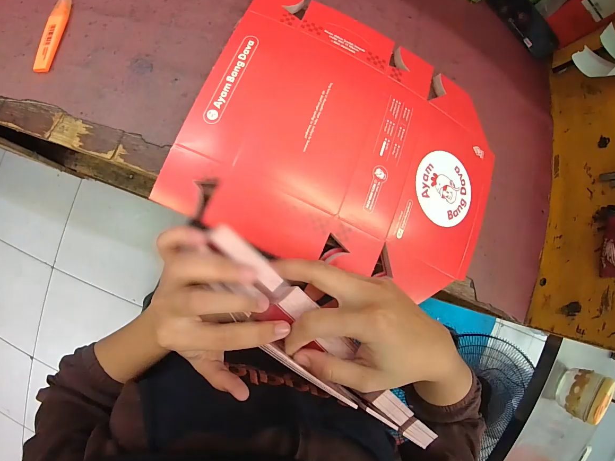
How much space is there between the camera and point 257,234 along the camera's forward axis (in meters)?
0.292

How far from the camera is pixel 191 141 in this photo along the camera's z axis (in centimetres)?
27.4

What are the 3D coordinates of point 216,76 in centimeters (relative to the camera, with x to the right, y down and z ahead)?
(-8.1, -15.0, 28.1)

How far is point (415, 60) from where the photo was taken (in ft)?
1.124

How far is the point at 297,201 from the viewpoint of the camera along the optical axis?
0.990 ft

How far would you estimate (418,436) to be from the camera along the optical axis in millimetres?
252

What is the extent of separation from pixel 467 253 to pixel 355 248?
0.500 ft

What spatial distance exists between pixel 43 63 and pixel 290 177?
1.002 ft

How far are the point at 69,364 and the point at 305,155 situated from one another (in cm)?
32.2

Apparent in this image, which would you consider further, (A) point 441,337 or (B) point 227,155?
(B) point 227,155

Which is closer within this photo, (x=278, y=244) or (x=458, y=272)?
(x=278, y=244)

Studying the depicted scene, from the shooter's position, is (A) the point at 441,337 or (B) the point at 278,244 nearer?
(A) the point at 441,337

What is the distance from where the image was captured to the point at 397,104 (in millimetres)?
334

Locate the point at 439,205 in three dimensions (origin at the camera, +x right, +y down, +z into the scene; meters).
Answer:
(0.149, -0.027, 0.344)

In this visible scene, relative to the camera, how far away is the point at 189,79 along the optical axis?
29.6 cm

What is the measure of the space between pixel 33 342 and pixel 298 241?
3.917 ft

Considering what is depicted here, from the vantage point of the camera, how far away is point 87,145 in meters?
0.265

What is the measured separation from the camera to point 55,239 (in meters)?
0.901

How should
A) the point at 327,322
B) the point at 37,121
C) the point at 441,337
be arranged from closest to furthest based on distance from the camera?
the point at 327,322
the point at 441,337
the point at 37,121

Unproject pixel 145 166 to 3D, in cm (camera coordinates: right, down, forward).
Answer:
(-15.3, -6.3, 28.0)

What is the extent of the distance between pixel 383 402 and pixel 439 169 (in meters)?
0.247

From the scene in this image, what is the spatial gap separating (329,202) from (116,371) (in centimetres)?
26.0

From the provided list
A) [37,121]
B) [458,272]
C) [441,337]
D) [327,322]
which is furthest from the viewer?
[458,272]
